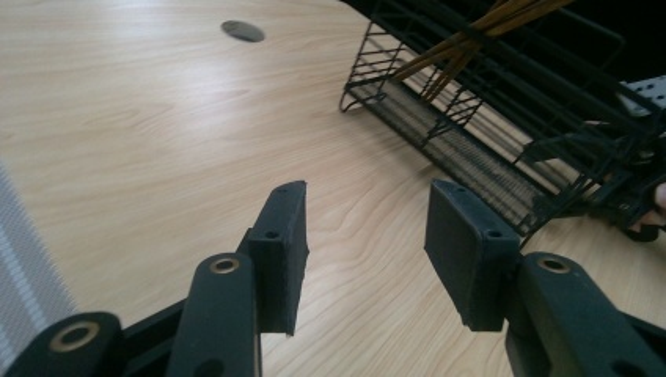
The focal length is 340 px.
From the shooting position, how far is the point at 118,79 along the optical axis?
0.887ft

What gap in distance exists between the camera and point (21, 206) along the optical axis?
179 millimetres

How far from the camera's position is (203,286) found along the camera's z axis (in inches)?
2.42

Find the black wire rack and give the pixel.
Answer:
(489, 118)

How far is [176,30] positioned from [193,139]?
16.7cm

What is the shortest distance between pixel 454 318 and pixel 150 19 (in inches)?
15.32

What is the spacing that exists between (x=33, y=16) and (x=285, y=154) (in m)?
0.25

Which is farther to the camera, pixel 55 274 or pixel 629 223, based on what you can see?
pixel 629 223

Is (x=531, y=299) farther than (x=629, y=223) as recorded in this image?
No

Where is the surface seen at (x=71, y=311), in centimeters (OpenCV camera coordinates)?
(-12.0, 5.6, 15.5)

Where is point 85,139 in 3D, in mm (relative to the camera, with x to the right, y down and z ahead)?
(-163, -32, 221)

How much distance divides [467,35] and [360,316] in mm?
200

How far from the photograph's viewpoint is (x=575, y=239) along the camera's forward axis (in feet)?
1.06

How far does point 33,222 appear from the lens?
0.18m

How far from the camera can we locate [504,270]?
7.4 centimetres

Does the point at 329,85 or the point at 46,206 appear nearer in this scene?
the point at 46,206

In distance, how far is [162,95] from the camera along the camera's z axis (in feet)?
0.90

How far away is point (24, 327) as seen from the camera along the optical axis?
0.477ft
